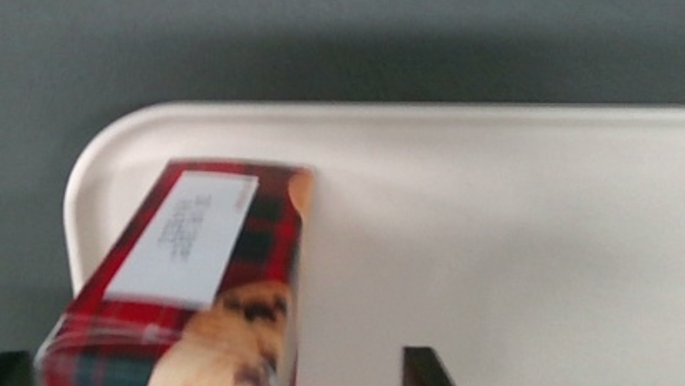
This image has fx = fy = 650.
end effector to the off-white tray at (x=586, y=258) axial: 2.6 centimetres
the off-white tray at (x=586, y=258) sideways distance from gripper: right by 10.7 centimetres
